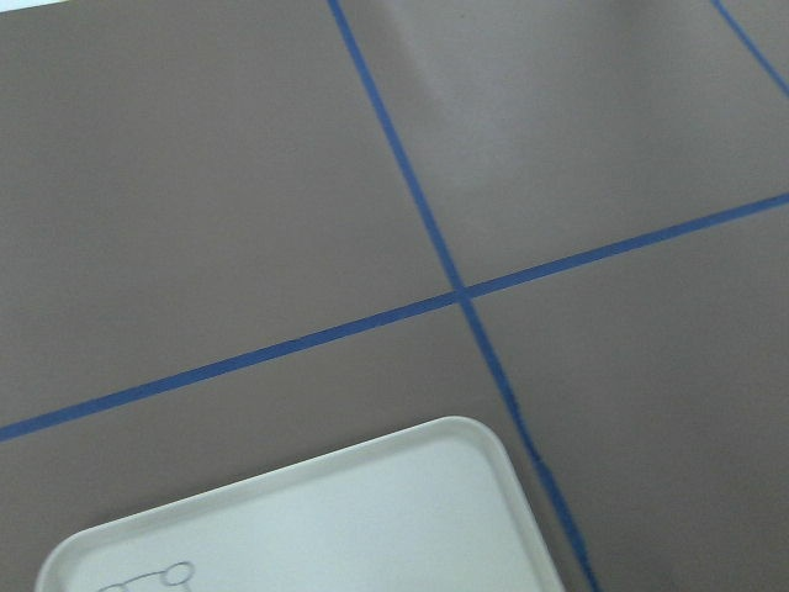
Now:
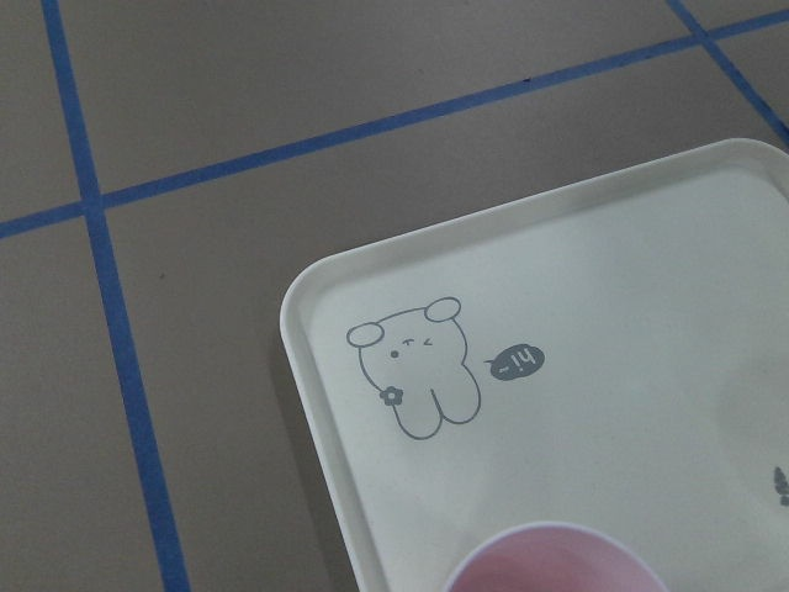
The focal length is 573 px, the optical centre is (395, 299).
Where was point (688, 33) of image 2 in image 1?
[451, 290]
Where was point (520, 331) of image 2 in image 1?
out of view
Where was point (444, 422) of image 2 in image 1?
out of view
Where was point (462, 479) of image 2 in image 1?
out of view
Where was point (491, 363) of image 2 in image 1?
out of view
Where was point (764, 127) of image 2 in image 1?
[494, 393]
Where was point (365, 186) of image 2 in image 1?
[138, 451]
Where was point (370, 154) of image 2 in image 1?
[148, 418]
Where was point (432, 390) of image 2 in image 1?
out of view
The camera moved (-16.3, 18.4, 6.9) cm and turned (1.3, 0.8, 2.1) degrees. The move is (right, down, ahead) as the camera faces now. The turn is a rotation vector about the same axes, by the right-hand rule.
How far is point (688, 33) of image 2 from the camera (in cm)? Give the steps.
Same point in image 1: (451, 290)
Lens distortion: small
With the camera's turn undone = (451, 290) rotated by (-1.3, -0.8, -2.1) degrees = (443, 301)
Disparity in y = 301 - 33 = 268 px
Pixels from centre = 301 - 299 = 2 px
Depth = (focal length * move down - pixels from centre * move ahead) / disparity = (573 * 18.4 - 2 * 6.9) / 268 = (10543.2 - 13.8) / 268 = 10529.4 / 268 = 39.3 cm
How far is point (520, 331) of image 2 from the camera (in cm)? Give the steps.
Same point in image 1: out of view, so can't triangulate
Estimated depth: about 28.9 cm
